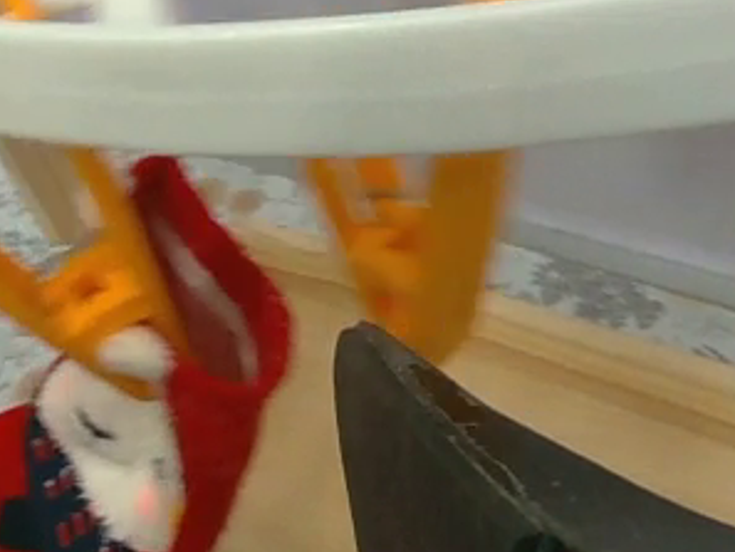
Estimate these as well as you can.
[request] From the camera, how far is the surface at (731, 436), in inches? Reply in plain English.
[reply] The range from the camera to the surface at (731, 436) is 23.5 inches.
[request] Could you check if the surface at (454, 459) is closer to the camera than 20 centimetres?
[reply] Yes
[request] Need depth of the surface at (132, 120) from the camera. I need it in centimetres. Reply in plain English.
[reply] From where the picture was taken, the surface at (132, 120) is about 14.0 centimetres away.
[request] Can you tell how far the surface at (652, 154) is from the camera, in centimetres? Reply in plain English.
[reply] In camera coordinates, the surface at (652, 154) has a depth of 65.5 centimetres.
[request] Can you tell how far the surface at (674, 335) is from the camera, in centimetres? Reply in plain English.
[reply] From the viewpoint of this photo, the surface at (674, 335) is 66.2 centimetres away.
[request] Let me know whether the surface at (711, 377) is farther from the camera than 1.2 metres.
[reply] No
